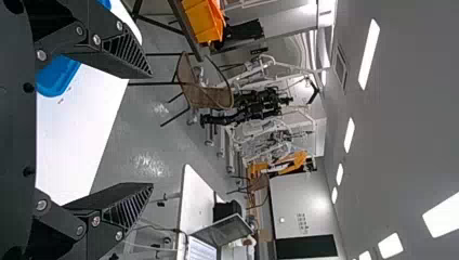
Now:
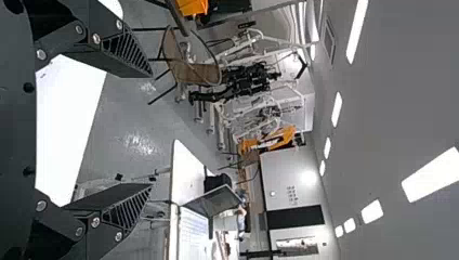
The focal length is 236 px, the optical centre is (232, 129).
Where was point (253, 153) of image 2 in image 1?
[263, 177]
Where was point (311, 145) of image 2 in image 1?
[322, 171]
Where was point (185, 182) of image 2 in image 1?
[194, 209]
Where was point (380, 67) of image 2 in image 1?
[394, 94]
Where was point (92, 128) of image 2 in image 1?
[104, 149]
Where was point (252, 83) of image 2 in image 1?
[264, 107]
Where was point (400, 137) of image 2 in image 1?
[418, 165]
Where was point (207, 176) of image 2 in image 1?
[216, 202]
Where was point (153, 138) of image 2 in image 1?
[163, 159]
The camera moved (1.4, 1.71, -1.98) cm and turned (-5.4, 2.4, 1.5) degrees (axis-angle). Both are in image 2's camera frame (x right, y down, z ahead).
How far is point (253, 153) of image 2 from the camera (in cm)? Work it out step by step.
Match in image 1: (263, 177)
Lens distortion: small
Corrected for the turn = (263, 177) rotated by (5.4, -2.4, -1.5) degrees = (254, 153)
Disparity in x = 254 - 253 = 1 px, too small to triangulate
Estimated depth ≈ 497.2 cm
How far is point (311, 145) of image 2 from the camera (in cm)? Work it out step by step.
Match in image 1: (322, 171)
Lens distortion: small
Corrected for the turn = (322, 171) rotated by (5.4, -2.4, -1.5) degrees = (311, 146)
Disparity in y = 146 - 145 = 1 px, too small to triangulate
Estimated depth ≈ 845.9 cm
